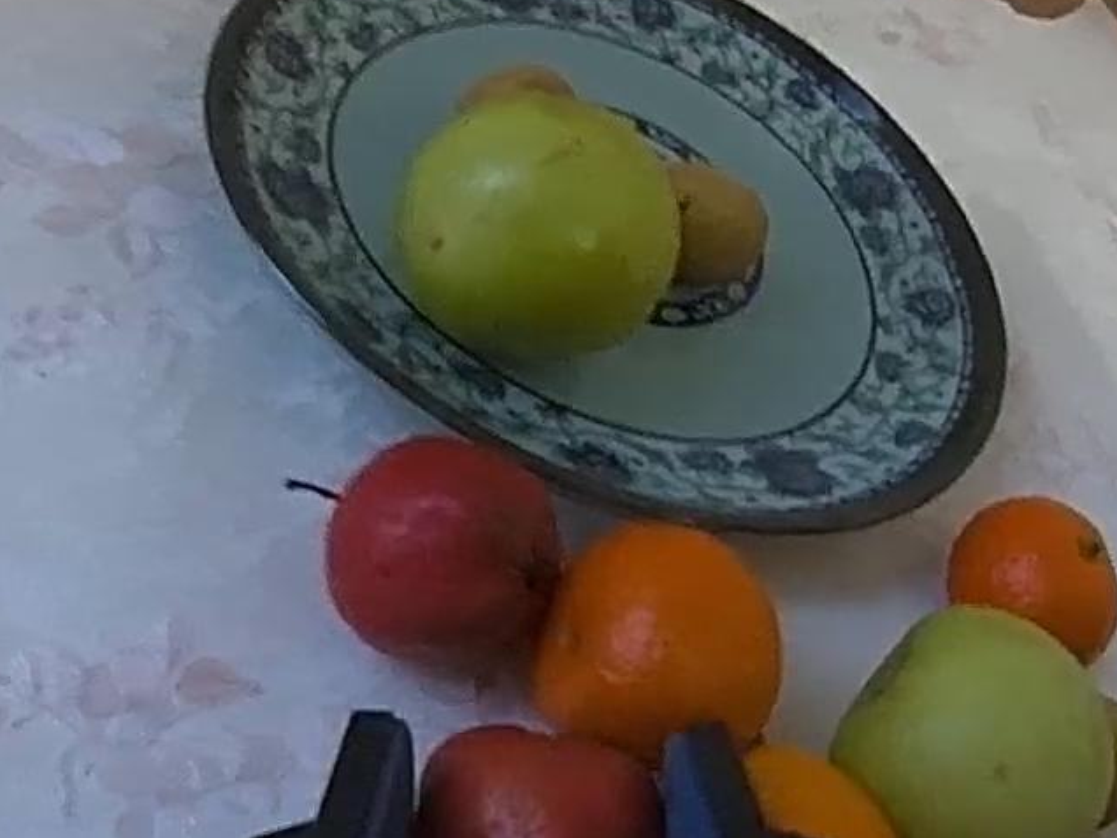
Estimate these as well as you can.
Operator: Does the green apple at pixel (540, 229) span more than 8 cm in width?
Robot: No.
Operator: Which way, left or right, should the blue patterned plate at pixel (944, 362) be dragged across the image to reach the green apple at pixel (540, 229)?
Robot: left
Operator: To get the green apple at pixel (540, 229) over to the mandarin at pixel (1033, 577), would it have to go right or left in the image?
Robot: right
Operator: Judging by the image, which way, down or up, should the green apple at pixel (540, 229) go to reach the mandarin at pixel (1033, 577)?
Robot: down
